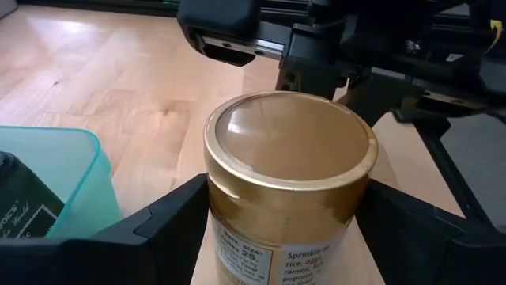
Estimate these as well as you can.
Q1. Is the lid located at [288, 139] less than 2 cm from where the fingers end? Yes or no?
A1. no

